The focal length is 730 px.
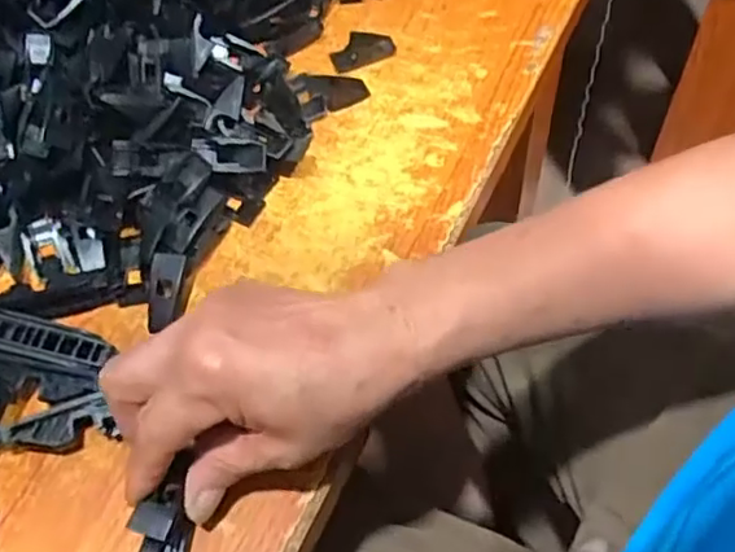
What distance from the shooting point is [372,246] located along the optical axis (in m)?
0.398

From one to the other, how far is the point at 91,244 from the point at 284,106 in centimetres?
13.5

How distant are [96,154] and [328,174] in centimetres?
13.0

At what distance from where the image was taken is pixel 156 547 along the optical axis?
0.303 m

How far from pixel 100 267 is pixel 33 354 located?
0.058 meters

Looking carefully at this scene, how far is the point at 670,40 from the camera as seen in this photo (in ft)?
4.876

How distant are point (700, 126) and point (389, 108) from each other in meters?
0.602

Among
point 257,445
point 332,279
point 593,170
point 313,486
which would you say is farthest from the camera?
point 593,170

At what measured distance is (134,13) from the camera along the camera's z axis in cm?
44.9

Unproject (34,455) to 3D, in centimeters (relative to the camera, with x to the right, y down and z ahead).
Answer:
(-15.8, 8.5, 35.0)

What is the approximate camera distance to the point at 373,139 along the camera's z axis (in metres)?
0.438

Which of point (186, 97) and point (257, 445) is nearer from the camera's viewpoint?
point (257, 445)

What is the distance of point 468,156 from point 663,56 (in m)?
1.282

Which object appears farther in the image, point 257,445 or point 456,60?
point 456,60

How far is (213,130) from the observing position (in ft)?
1.419

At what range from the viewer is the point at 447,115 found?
1.454 ft

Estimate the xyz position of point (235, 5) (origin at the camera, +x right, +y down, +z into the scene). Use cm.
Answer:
(-8.3, -17.0, 46.0)

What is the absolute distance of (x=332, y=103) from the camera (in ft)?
1.469

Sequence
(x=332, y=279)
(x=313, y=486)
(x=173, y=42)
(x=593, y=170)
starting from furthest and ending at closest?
1. (x=593, y=170)
2. (x=173, y=42)
3. (x=332, y=279)
4. (x=313, y=486)

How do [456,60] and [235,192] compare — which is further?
[456,60]

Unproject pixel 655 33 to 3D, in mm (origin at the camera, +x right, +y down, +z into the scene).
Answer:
(582, -492, 1468)

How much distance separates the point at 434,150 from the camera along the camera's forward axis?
429 mm

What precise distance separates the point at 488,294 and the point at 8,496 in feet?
0.785
